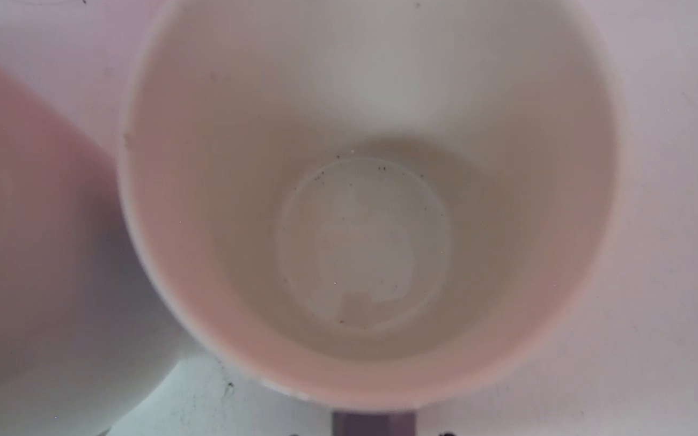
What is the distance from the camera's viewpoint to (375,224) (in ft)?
0.447

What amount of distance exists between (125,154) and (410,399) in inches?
2.22

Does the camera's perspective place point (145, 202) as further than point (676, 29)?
No

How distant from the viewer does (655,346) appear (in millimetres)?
131

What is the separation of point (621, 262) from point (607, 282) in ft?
0.033

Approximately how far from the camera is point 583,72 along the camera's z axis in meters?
0.066

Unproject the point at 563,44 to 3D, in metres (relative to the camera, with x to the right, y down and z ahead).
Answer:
(0.040, -0.030, 0.068)

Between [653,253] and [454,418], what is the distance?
0.340ft

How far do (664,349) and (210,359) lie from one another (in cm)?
17.4

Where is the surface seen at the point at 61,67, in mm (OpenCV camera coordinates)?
(-126, -61, 170)

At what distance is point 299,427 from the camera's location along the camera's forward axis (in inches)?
4.92

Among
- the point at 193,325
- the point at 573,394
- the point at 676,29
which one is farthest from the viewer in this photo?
the point at 676,29

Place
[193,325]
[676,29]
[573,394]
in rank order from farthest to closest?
[676,29] > [573,394] > [193,325]

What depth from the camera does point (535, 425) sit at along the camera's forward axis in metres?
0.123

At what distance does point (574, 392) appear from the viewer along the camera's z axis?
0.126m

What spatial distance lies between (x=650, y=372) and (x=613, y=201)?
116 mm

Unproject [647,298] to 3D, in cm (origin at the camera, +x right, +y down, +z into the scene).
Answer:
(11.9, 3.0, 13.6)

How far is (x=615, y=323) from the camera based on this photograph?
134mm

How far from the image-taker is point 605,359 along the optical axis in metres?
0.130

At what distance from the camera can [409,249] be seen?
5.27 inches

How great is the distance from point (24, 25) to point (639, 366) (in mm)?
294

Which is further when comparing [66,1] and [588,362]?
[66,1]

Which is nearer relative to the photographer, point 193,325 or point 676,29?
point 193,325
